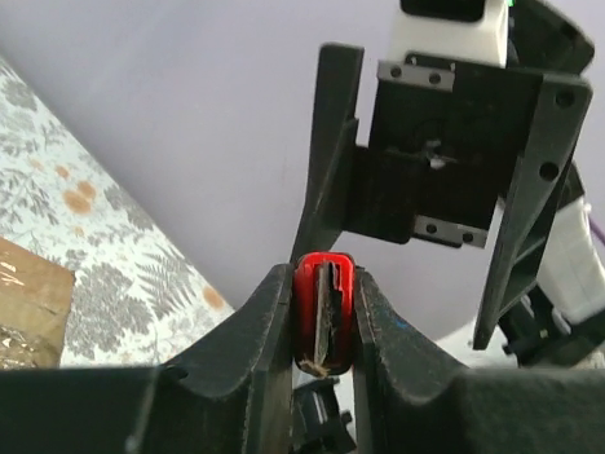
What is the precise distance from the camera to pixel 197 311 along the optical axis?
29.05 inches

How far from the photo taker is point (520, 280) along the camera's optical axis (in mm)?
239

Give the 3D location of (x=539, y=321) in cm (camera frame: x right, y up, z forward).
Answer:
(24.5, -9.7, 51.1)

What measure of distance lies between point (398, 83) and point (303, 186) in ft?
1.763

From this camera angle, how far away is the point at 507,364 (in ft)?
1.695

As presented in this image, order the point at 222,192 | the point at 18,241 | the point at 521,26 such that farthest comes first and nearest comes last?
the point at 222,192 > the point at 18,241 > the point at 521,26

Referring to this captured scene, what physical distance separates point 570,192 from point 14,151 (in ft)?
2.083

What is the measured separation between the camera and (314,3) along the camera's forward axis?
0.719 meters

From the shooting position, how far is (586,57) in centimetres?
30.9

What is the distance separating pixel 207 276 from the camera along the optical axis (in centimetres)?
85.9

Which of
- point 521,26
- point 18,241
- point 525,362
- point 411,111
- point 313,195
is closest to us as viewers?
point 313,195

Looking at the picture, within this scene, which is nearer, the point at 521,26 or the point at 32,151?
the point at 521,26

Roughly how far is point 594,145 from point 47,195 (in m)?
0.745

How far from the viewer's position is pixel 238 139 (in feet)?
2.592

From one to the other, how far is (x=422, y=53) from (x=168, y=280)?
564 mm

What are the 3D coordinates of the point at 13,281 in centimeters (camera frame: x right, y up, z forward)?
(-13.4, -2.5, 24.2)

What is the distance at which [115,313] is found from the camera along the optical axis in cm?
60.6

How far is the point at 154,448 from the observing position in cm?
3.4

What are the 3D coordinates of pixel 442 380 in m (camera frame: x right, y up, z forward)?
(0.020, -0.022, 0.070)

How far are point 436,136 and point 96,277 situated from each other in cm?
49.1

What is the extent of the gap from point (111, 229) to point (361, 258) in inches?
14.82

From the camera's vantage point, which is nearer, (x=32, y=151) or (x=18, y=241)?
(x=18, y=241)

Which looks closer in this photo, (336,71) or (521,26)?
(336,71)
